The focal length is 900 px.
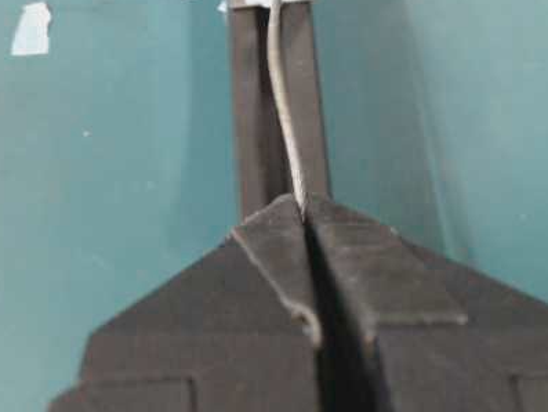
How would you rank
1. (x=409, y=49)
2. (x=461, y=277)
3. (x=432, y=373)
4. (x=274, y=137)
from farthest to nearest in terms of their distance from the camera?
(x=409, y=49) > (x=274, y=137) > (x=461, y=277) > (x=432, y=373)

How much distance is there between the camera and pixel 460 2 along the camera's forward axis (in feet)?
0.83

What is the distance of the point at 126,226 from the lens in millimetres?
226

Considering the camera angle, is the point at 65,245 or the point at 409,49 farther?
the point at 409,49

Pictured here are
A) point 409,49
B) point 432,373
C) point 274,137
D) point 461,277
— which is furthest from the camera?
point 409,49

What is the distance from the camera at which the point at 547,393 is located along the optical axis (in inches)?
3.10

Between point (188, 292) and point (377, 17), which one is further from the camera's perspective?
point (377, 17)

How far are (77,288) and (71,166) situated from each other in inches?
1.37

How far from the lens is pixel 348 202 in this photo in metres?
0.23

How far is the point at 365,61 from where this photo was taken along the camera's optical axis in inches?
9.66

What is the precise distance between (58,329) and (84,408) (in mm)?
145

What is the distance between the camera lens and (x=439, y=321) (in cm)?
9.1

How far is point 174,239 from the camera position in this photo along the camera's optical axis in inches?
8.81

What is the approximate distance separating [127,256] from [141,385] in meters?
0.15

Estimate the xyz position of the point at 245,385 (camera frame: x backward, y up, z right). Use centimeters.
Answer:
(-7.9, -1.6, -0.3)

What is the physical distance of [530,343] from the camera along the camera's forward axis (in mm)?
86

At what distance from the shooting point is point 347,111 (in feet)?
0.78

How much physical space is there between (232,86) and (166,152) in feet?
0.14

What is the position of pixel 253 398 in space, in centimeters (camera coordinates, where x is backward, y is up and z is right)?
(-7.7, -1.6, -0.2)

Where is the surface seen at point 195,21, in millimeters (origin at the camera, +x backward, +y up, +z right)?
(-254, 53, -22)

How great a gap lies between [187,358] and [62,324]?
0.463ft

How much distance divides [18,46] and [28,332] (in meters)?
0.09

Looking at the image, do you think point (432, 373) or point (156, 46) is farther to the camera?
point (156, 46)
